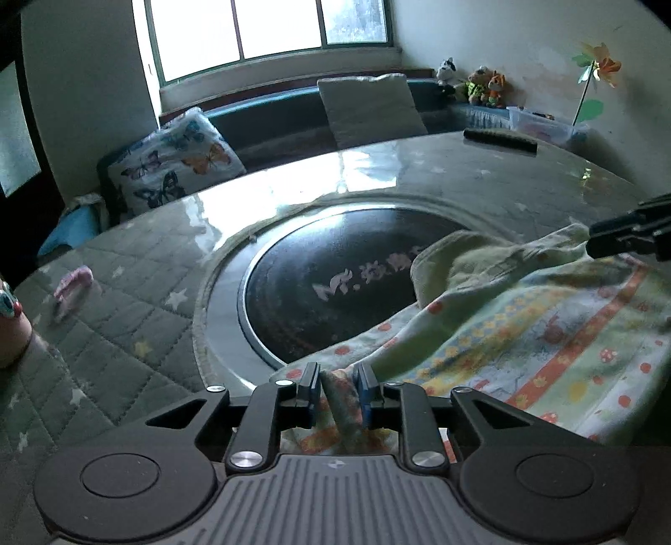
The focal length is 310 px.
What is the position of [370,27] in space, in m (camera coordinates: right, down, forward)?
(0.289, -2.414, 2.028)

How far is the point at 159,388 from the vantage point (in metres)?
0.185

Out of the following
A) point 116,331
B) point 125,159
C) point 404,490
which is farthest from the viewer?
point 125,159

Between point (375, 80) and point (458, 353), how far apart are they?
1.908 m

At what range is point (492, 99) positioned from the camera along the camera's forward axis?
60.12 inches

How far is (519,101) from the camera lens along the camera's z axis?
1425 mm

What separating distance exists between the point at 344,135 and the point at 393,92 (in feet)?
1.413

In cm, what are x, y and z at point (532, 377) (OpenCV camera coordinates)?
(10.2, 4.3, 13.7)

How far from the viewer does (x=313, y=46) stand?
2.008 meters

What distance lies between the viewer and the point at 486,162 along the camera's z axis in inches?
17.32

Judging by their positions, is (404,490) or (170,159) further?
(170,159)

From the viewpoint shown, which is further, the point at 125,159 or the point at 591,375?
the point at 125,159

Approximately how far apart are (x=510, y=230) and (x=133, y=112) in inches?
76.55

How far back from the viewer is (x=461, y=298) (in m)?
0.187

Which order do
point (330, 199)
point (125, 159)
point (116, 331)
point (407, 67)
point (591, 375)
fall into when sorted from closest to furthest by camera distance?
point (591, 375), point (116, 331), point (330, 199), point (125, 159), point (407, 67)

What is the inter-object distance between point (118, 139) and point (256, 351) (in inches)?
74.54

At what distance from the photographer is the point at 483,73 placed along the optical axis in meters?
1.503

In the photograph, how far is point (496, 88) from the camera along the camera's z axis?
147.5 cm

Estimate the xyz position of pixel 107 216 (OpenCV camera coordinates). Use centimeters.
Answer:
(-114.8, -38.8, 120.0)

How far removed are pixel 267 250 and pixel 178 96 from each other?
2324 millimetres

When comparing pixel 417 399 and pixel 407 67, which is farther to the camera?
pixel 407 67

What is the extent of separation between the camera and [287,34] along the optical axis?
187.6 cm

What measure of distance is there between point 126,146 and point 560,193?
6.513ft
